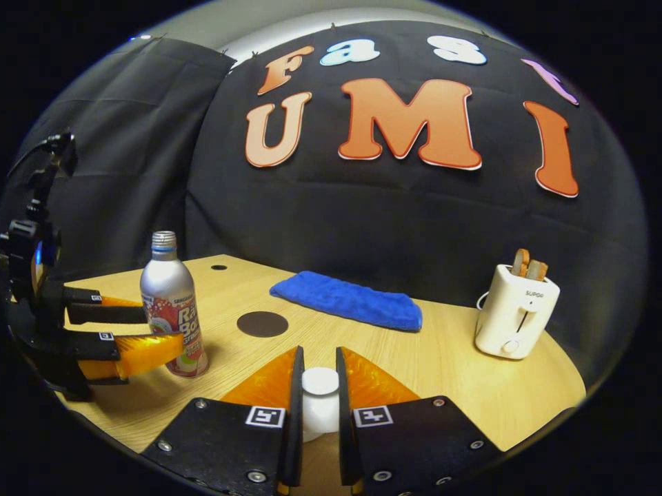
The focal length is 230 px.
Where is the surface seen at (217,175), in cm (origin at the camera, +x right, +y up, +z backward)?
(-46.0, 34.4, -77.1)

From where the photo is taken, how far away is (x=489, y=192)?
391mm

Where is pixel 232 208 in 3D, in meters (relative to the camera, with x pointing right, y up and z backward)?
(-0.370, 0.173, -0.762)

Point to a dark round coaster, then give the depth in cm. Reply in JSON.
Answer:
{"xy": [262, 324], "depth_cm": 37.1}

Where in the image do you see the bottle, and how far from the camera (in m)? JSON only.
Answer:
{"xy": [171, 310], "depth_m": 0.173}

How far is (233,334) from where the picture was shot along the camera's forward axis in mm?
320

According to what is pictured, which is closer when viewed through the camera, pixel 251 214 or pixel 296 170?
pixel 296 170

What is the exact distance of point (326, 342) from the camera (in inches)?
13.34

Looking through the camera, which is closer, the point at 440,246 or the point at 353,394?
the point at 353,394

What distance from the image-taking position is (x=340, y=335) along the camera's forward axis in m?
0.367

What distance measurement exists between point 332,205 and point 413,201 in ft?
0.721

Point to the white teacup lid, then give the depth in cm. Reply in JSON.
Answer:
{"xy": [320, 386], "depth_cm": 9.8}

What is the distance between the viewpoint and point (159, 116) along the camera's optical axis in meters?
0.558

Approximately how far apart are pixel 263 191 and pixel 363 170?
1.127 ft

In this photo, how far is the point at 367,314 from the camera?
43.5cm

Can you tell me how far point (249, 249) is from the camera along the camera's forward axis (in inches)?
29.94

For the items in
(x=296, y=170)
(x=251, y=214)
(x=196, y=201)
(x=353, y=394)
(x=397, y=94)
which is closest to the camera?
(x=353, y=394)

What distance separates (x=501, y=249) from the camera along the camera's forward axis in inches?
16.01

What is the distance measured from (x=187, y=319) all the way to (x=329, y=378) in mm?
177

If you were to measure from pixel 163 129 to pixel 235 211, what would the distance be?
1.950 feet

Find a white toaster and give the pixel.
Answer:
(515, 320)

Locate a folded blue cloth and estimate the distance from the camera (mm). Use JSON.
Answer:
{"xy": [349, 299], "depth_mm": 498}
